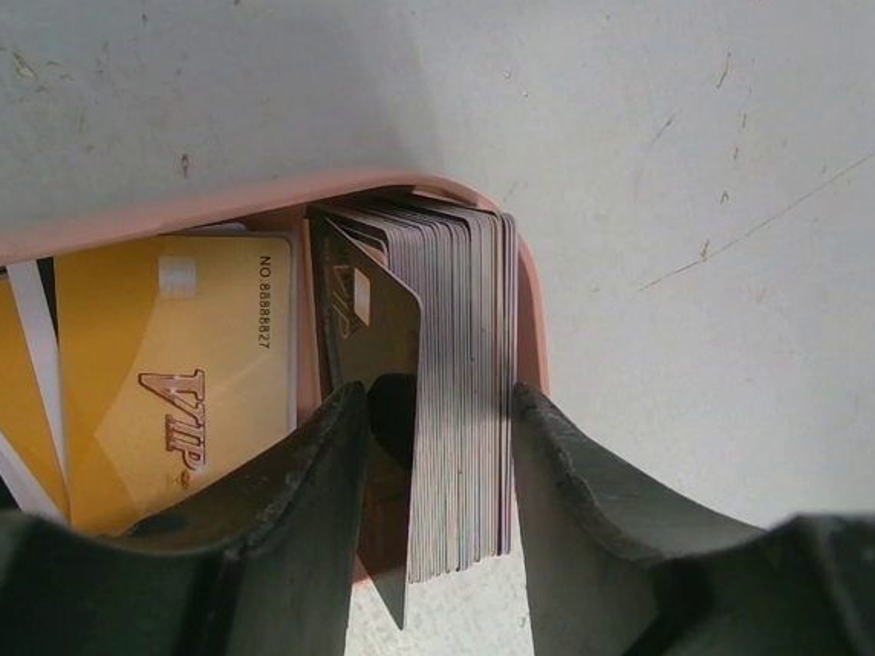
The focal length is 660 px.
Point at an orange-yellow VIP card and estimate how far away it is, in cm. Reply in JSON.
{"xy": [173, 303], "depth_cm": 16.0}
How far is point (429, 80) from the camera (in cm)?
18.3
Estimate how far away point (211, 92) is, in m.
0.163
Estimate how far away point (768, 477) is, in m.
0.286
